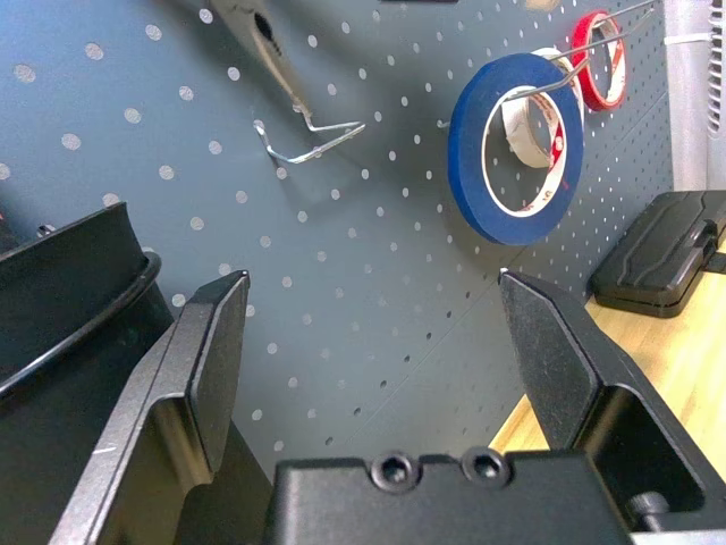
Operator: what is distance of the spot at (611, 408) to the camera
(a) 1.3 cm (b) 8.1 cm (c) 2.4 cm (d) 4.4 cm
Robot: (b) 8.1 cm
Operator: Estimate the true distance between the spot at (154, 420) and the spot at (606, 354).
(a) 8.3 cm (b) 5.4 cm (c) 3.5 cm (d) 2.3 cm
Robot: (a) 8.3 cm
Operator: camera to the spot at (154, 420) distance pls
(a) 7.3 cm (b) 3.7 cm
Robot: (a) 7.3 cm
